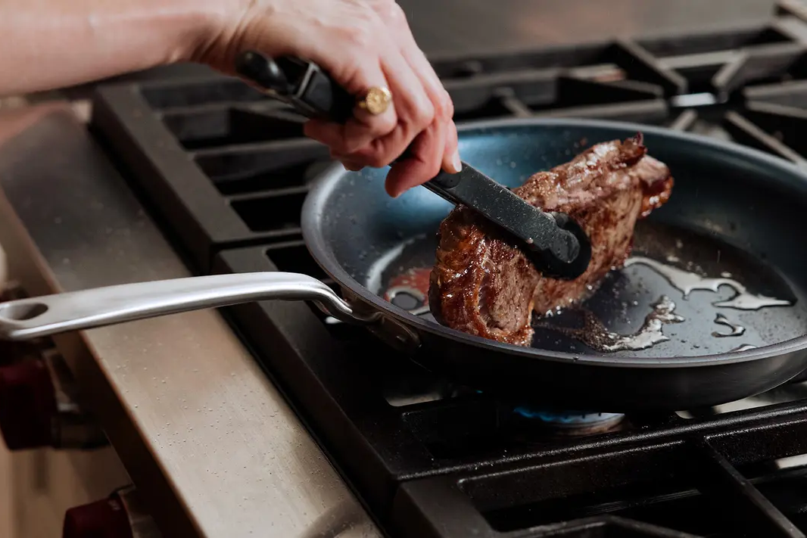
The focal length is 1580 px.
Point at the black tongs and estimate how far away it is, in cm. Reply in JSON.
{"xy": [456, 188], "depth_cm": 84.5}
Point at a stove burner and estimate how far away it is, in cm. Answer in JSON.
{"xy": [570, 421], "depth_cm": 86.1}
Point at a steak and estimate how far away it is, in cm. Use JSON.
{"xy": [509, 275], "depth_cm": 86.6}
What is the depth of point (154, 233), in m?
1.024
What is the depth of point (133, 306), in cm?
75.2
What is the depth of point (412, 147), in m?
0.836
